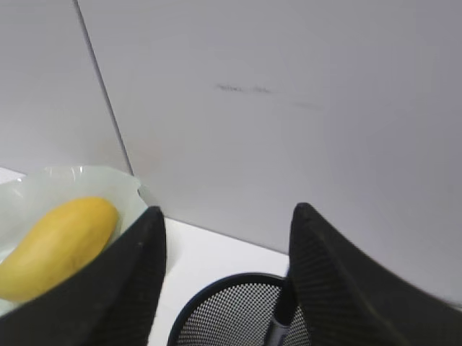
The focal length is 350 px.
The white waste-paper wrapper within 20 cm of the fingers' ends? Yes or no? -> No
